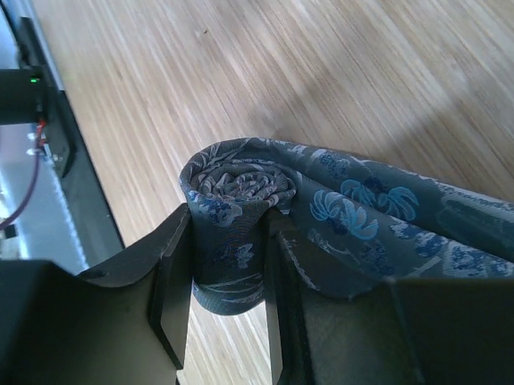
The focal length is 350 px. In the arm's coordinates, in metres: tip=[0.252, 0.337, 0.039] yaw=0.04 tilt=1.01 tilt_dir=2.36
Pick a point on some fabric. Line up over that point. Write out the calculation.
Fabric: pixel (388, 220)
Spot straight below the gripper: (272, 200)
Error right in the picture ~ 0.062 m
Error up in the picture ~ 0.011 m (measured parallel to the ground, though from here the point appears below the landing spot)
Picture right, in the arm's axes = (cos(yaw), sin(yaw)) = (cos(0.04), sin(0.04)) = (0.999, 0.040)
Picture up, in the arm's axes = (-sin(yaw), cos(yaw)) = (-0.040, 0.999)
Move = error right * picture right + error up * picture up = 0.062 * (0.999, 0.040) + 0.011 * (-0.040, 0.999) = (0.061, 0.013) m
Goal = tip + move = (0.252, 0.337) + (0.061, 0.013) = (0.313, 0.350) m
Distance to move = sqrt(0.061**2 + 0.013**2) = 0.062 m
Already lined up (within 0.02 m)? 0.062 >= 0.02, so no
